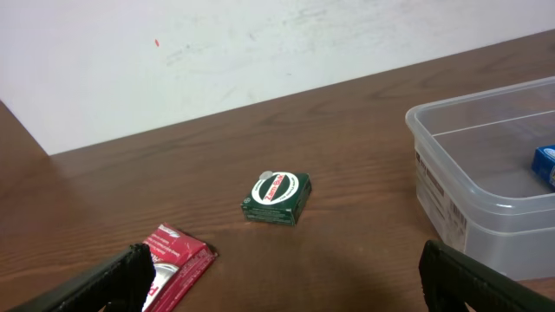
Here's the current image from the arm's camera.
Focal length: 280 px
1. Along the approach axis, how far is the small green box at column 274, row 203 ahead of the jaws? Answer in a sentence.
The small green box lies ahead of the gripper tips, along the gripper axis, by 18.5 centimeters.
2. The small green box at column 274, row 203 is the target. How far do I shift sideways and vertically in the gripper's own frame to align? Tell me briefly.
Go 0.5 centimeters left and 11.0 centimeters down.
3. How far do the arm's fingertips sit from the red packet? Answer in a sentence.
The red packet is located 20.6 centimeters from the end effector's fingertips.
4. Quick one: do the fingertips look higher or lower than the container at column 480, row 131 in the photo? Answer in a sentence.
The fingertips are lower in the photo.
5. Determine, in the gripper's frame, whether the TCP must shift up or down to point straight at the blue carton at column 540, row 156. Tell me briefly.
You'd move down.
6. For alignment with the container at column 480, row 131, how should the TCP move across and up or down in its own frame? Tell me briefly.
It's 19.6 centimeters right and 2.5 centimeters down.
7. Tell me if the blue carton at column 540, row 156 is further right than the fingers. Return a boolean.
True
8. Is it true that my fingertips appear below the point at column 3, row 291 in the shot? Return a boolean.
False.
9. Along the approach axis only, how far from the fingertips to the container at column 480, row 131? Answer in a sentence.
Moving straight along its axis, the tool tip reaches the level of the container after 18.4 centimeters.
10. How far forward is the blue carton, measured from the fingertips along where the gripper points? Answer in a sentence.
Ignoring sideways offset, the blue carton is ahead of the fingertips along the gripper's pointing direction by 16.5 centimeters.
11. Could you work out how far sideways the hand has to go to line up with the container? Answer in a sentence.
Seen from the wrist camera, the container is offset from the fingertips by 19.6 centimeters right.
